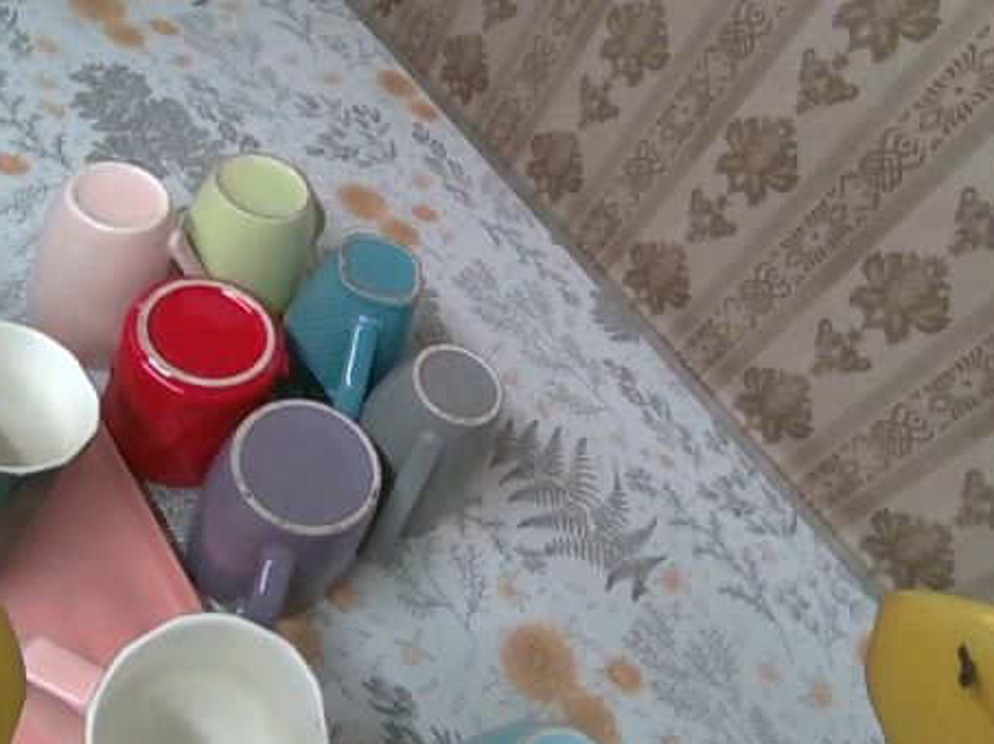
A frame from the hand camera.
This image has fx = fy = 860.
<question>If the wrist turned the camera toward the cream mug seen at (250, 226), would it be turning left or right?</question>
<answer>left</answer>
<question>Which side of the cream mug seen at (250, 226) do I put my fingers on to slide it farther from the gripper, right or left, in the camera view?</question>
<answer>right</answer>
